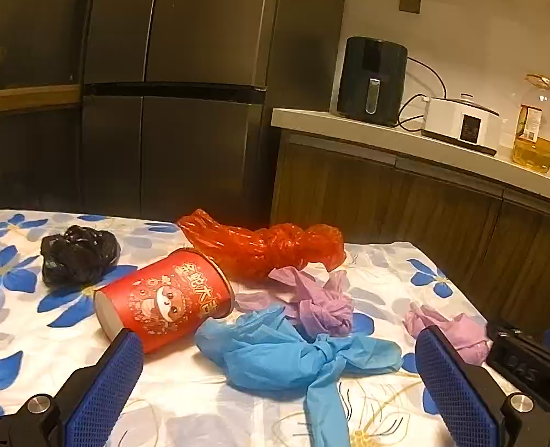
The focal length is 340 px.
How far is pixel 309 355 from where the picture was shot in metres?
0.205

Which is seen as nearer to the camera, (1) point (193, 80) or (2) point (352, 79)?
(1) point (193, 80)

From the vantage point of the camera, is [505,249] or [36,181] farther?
[36,181]

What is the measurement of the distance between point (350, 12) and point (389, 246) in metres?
1.166

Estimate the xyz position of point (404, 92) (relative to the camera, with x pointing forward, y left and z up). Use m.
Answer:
(1.221, -0.514, 0.530)

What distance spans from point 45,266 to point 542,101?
133.5cm

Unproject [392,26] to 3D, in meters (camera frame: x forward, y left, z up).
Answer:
(1.162, -0.476, 0.812)

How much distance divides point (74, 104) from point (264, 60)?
30.66 inches

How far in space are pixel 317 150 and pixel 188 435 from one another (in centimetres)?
80.4

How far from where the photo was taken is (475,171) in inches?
28.20

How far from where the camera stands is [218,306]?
236 mm

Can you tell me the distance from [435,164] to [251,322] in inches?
28.62

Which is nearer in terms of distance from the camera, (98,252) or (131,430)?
(131,430)

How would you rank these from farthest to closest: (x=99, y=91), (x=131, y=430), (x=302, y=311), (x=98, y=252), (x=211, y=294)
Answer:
(x=99, y=91) > (x=98, y=252) > (x=302, y=311) > (x=211, y=294) > (x=131, y=430)

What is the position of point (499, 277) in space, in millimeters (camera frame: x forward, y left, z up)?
(764, -606, -137)

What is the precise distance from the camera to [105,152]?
1.026m

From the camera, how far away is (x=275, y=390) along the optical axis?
20.6cm

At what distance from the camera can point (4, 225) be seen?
14.32 inches

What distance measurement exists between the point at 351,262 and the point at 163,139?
2.236ft

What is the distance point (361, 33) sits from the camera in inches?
48.03

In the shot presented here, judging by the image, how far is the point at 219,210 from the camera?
0.903 m

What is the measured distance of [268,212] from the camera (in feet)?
3.335

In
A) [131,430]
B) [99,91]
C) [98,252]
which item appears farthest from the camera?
[99,91]
